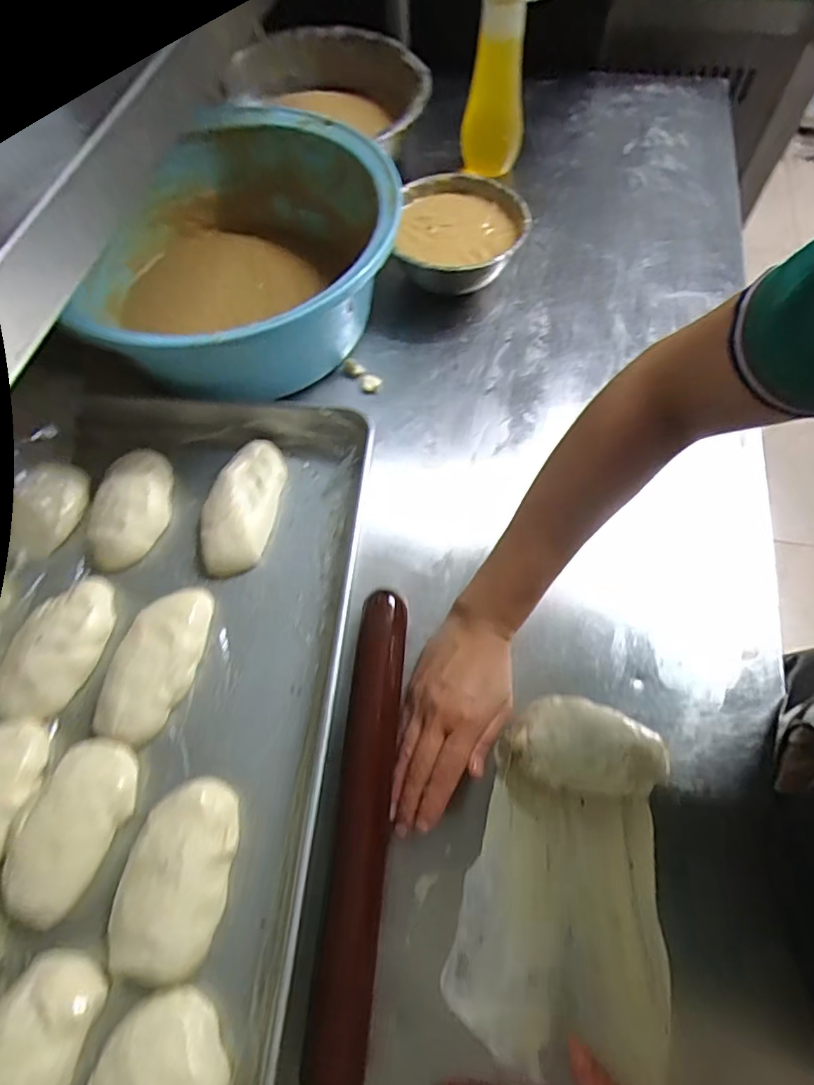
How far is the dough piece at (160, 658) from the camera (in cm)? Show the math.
Edge pixels: (188, 588), (127, 744)
Actual size ≈ 14.3 cm
Size in the image = √((188 − 127)² + (744 − 588)²) = 168 px
Focal length ≈ 530 px
Depth = focal length × actual size ÷ size in the image = 530 × 14.3 ÷ 168 = 45.1 cm
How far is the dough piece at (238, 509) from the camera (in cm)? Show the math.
Edge pixels: (262, 439), (220, 579)
Actual size ≈ 14.0 cm
Size in the image = √((262 − 220)² + (579 − 439)²) = 146 px
Depth = focal length × actual size ÷ size in the image = 530 × 14.0 ÷ 146 = 50.8 cm
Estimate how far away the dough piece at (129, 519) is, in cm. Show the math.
Edge pixels: (151, 450), (110, 573)
Actual size ≈ 12.4 cm
Size in the image = √((151 − 110)² + (573 − 450)²) = 130 px
Depth = focal length × actual size ÷ size in the image = 530 × 12.4 ÷ 130 = 50.6 cm
